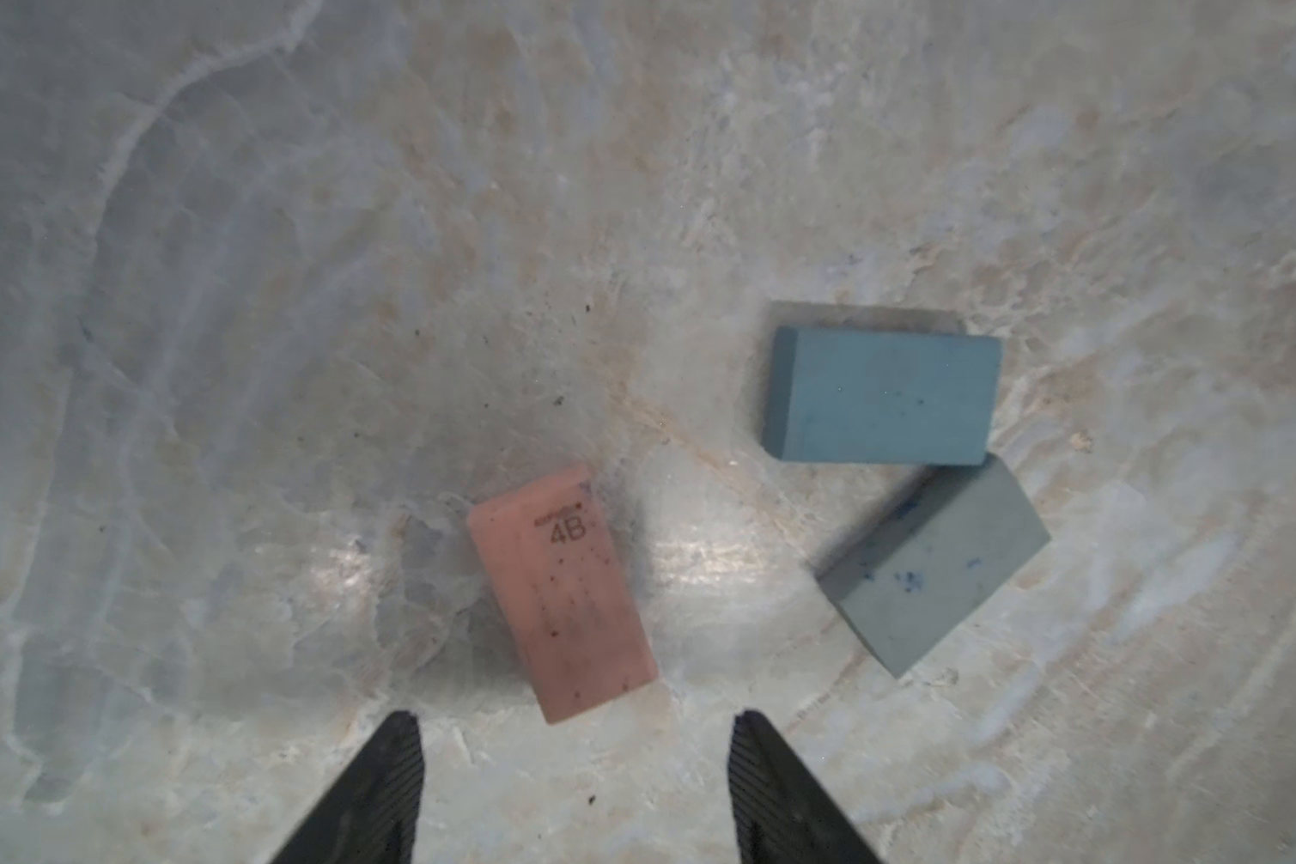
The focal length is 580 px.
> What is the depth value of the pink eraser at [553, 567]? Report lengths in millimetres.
110 millimetres.
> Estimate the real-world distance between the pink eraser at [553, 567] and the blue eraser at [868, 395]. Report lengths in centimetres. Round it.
7 centimetres.
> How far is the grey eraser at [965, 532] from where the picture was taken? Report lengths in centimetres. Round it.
12 centimetres.
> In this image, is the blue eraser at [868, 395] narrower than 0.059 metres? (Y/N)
Y.
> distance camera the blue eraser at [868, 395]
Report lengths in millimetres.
112 millimetres.
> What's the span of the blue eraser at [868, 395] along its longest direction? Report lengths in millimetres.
46 millimetres.
